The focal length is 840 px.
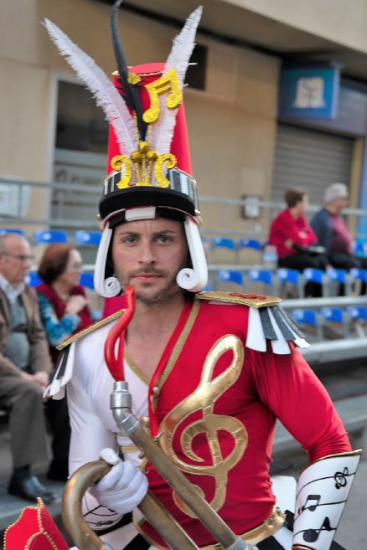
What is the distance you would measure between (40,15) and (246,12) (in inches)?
116

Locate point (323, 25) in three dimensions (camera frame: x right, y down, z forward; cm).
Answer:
(209, -374, 1275)

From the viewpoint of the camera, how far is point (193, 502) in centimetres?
170

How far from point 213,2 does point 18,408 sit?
7725 millimetres

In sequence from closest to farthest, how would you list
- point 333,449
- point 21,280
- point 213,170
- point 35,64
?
point 333,449 → point 21,280 → point 35,64 → point 213,170

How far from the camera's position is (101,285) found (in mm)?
2134

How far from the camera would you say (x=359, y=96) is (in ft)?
52.6

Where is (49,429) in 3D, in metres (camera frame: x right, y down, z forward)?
(-1.01, 1.16, 6.25)

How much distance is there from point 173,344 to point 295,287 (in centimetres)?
850

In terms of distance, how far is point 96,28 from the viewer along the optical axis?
434 inches

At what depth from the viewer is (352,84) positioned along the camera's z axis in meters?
15.7

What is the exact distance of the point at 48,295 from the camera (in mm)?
5890

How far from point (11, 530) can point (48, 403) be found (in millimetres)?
3855

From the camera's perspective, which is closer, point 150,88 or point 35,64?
point 150,88

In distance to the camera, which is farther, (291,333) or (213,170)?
(213,170)

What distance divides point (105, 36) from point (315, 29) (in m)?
3.34

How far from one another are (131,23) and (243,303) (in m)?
10.1

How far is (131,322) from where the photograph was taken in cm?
213

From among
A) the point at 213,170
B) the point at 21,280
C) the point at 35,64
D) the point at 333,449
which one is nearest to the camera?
the point at 333,449

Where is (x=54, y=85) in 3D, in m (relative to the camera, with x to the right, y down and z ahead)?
(-1.63, -2.39, 10.68)

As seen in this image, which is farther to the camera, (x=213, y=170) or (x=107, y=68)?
(x=213, y=170)

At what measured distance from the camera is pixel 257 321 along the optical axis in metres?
2.02

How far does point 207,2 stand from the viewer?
1114 cm
